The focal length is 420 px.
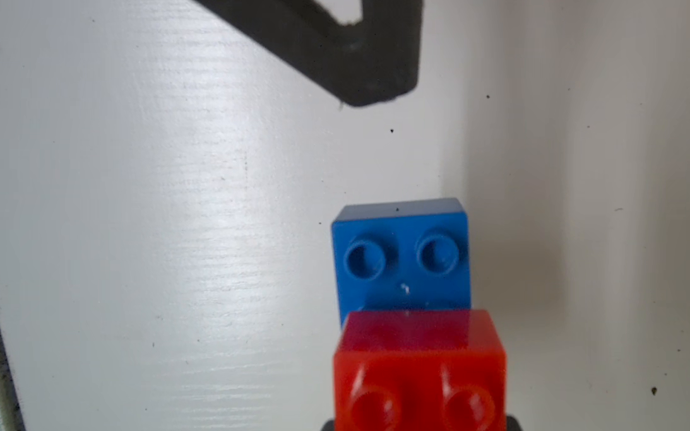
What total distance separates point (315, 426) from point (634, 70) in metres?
0.218

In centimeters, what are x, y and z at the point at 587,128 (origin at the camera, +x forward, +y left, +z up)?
(17.4, -10.8, 3.6)

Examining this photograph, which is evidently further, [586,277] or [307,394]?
[307,394]

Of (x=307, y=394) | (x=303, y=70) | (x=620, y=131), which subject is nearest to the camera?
(x=303, y=70)

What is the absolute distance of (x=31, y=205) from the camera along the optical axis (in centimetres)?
21.2

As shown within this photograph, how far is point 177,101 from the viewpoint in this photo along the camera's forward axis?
193 millimetres

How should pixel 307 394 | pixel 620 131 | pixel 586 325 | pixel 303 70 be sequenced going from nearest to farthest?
pixel 303 70
pixel 620 131
pixel 586 325
pixel 307 394

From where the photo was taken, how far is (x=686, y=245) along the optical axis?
18.0cm

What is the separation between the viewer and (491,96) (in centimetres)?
17.6

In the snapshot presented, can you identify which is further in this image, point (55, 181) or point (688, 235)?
point (55, 181)

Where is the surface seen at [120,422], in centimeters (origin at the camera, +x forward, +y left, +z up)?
(23.3, 10.9, -9.6)

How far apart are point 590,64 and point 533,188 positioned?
0.180 feet

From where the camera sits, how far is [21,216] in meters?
0.214

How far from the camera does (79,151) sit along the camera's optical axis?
20.3 cm

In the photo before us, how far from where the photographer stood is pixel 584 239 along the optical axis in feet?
0.606

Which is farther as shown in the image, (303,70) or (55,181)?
(55,181)

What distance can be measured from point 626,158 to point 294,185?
0.150 metres

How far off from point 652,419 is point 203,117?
0.261 metres

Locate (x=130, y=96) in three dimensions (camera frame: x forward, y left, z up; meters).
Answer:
(0.195, 0.088, 0.047)

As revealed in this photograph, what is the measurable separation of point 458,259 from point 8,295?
0.736 feet

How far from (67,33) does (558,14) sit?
0.203 metres

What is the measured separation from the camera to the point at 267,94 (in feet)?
0.615

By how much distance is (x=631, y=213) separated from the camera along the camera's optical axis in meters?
0.179
